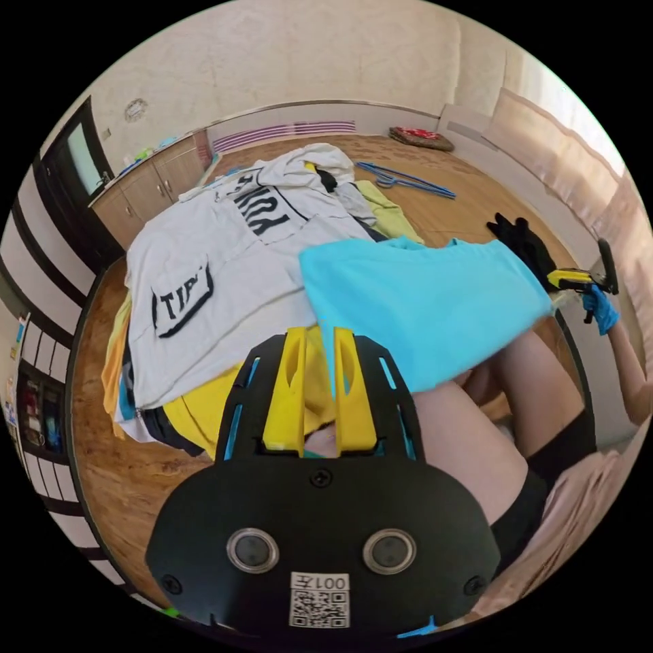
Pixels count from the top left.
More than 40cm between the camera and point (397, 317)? no
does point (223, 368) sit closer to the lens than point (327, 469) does no
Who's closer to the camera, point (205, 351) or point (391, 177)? Should be point (205, 351).
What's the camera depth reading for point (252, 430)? Point (252, 430) sits about 6.3cm away.
